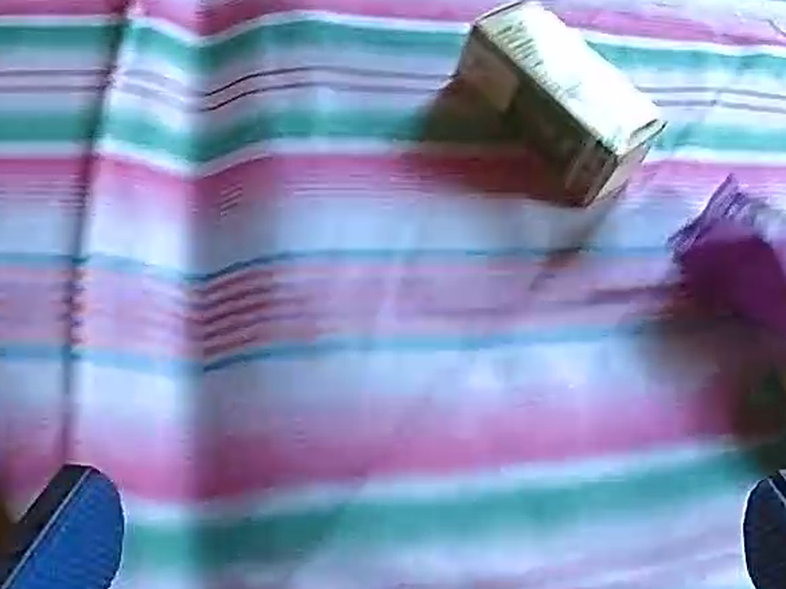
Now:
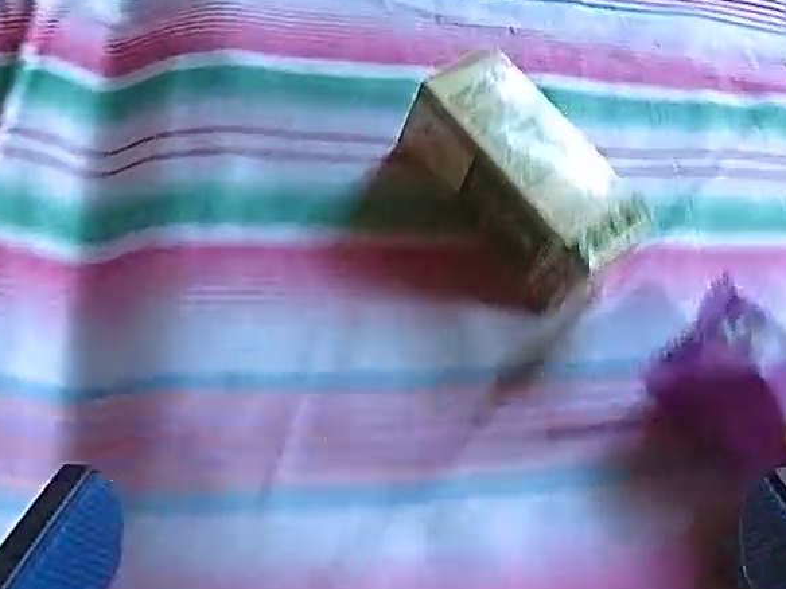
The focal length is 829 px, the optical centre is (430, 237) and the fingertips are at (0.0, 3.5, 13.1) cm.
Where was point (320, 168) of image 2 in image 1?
[390, 98]
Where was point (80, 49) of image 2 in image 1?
[177, 12]
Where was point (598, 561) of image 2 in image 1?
[646, 397]
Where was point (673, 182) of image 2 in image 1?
[680, 111]
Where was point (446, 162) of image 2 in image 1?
[495, 89]
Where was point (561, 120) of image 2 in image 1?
[590, 53]
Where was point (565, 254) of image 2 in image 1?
[597, 157]
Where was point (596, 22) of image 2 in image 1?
out of view
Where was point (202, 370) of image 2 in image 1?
[307, 248]
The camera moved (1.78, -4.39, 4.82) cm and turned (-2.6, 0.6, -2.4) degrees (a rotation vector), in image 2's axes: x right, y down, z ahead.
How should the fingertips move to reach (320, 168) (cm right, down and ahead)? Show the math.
Same point in image 1: (390, 98)
Lens distortion: small
Without the rotation = (390, 98) rotated by (2.6, -0.6, 2.4) degrees = (388, 57)
Disparity in y = 57 - 168 = -111 px
Pixels from centre = 57 - 237 = -180 px
Depth = (focal length * move down - pixels from centre * move ahead) / disparity = (829 * (-4.39) - (-180) * 4.82) / (-111) = (-3639.31 - (-867.6)) / (-111) = -2771.71 / (-111) = 25.0 cm
Right of the camera = (x - centre x) * depth / focal length = (320 - 430) * 25.0 / 829 = -3.3 cm
Down from the camera = (y - centre y) * depth / focal length = (168 - 237) * 25.0 / 829 = -2.1 cm
From the fingertips = (right, down, depth) - fingertips = (-3.3, -2.1, 25.0) - (0.0, 3.5, 13.1) = (-3.3, -5.6, 11.9) cm
Between the fingers? no
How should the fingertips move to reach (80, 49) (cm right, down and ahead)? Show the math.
Same point in image 1: (177, 12)
Lens distortion: too large to triangulate
Estimated depth ≈ 25.5 cm
Right of the camera ≈ -11.8 cm
Down from the camera ≈ -6.3 cm
From the fingertips = (right, down, depth) - fingertips = (-11.8, -6.3, 25.5) - (0.0, 3.5, 13.1) = (-11.8, -9.8, 12.4) cm
Between the fingers? no
